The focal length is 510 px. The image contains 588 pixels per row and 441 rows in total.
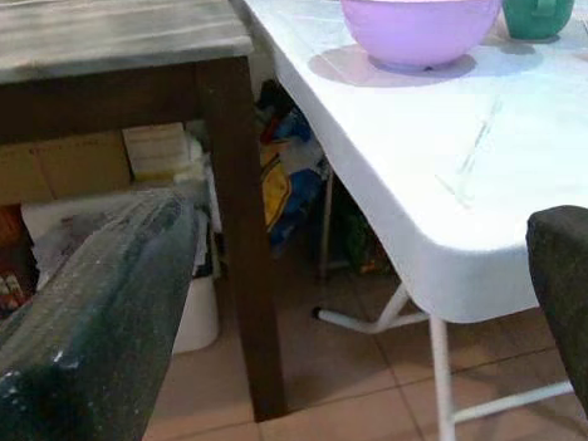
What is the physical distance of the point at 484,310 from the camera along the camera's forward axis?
229 millimetres

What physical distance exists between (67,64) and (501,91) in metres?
0.420

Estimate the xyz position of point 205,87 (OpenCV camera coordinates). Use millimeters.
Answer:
(-101, -153, 574)

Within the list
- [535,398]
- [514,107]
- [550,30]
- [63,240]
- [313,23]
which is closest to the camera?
[514,107]

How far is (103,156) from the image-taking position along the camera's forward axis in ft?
3.555

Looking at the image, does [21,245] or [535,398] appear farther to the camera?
[21,245]

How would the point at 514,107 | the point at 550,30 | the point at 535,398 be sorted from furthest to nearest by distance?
the point at 535,398
the point at 550,30
the point at 514,107

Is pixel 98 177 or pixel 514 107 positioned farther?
pixel 98 177

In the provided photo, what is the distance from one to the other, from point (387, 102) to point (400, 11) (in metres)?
0.070

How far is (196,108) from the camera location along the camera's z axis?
598 mm

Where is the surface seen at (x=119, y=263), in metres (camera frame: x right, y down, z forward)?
(-0.024, 0.006, 0.072)

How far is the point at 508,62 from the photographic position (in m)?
0.429

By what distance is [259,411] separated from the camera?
95.6 centimetres

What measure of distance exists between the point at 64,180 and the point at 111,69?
634 mm

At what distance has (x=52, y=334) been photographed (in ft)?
0.199

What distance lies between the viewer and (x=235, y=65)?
56.4 cm

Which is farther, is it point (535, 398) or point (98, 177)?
point (98, 177)

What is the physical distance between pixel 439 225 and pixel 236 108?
0.415 metres

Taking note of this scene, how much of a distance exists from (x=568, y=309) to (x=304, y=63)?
0.415 metres

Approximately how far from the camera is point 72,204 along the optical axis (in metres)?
1.088

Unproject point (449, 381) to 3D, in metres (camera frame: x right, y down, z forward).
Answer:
(0.238, 0.245, 0.786)

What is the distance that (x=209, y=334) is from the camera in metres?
1.104

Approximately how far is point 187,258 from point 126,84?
1.690 ft
